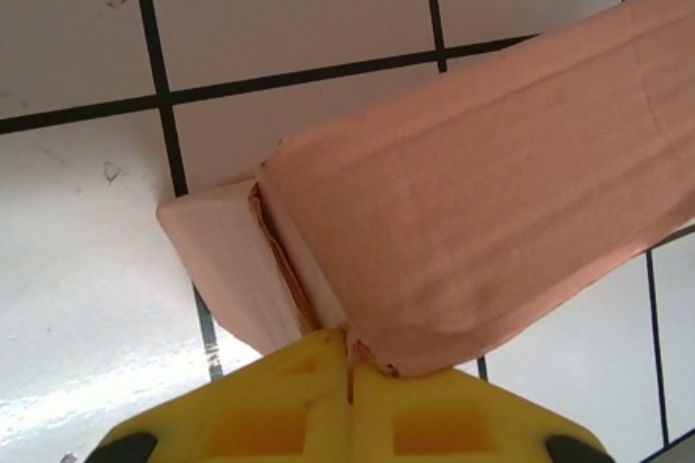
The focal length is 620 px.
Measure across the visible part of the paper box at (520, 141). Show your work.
True size ≈ 4.1 cm
Edges: (487, 60), (579, 287)
Apparent size = √((579 - 487)² + (287 - 60)²) = 245 px
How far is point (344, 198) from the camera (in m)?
0.09
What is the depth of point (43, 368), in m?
0.17
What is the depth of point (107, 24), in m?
0.17
